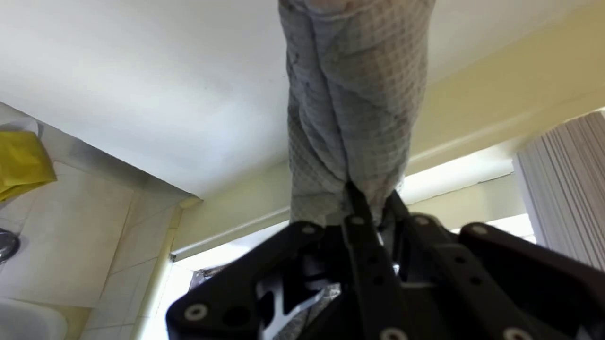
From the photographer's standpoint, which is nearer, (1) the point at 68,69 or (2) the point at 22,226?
(1) the point at 68,69

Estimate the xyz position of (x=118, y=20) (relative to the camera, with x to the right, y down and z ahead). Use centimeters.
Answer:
(-17.3, -14.0, 32.0)

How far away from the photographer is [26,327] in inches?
27.46

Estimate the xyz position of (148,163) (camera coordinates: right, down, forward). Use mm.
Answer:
(-240, -11, 529)

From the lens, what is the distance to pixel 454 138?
11.64 inches

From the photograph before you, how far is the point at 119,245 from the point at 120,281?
0.117 m

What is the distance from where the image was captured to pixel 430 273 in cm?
10.1

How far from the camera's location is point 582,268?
100 mm

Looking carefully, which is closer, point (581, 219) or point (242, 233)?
point (581, 219)

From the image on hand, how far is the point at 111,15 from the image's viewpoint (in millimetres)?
317

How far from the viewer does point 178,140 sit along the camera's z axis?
18.49 inches

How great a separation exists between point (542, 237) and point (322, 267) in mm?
182

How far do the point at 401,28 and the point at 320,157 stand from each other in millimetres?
64

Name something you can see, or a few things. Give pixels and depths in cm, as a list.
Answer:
- pale painted wall cabinet [156,99]: 40.5 cm
- grey quilted fabric oven mitt [359,94]: 13.5 cm

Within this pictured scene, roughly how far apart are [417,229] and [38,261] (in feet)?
2.667

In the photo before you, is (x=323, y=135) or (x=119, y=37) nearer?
(x=323, y=135)

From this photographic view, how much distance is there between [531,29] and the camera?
28.6 cm

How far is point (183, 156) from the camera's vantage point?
0.499m
